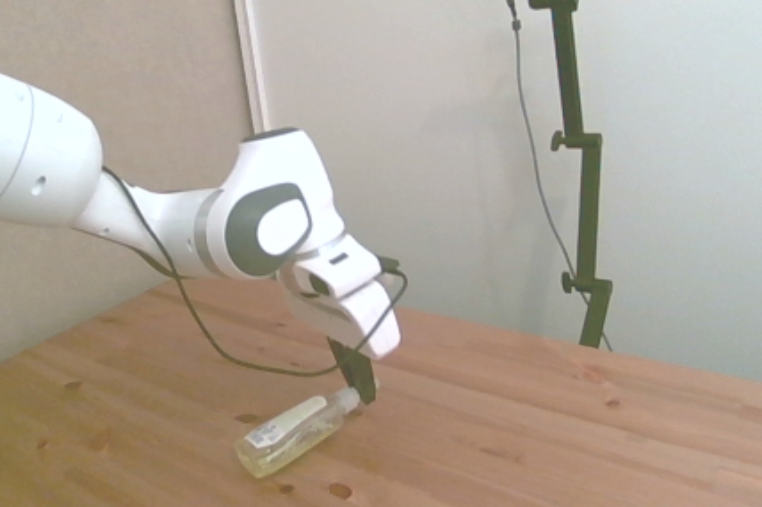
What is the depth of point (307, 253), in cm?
75.2
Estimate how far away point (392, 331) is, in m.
0.735
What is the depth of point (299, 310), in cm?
87.0
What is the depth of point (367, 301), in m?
0.726
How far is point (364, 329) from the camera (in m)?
0.721
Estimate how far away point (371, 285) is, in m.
0.738
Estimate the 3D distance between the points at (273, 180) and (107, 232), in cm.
17.0
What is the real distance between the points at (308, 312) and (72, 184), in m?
0.394
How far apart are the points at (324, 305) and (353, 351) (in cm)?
6.5
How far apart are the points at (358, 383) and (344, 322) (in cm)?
10.7
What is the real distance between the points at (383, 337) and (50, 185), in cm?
37.7
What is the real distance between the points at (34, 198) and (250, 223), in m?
0.210
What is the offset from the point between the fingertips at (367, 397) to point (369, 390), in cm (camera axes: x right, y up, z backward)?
0.1, 1.3, 1.4
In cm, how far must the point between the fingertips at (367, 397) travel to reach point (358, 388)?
2.6
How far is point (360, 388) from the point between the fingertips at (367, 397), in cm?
3.0
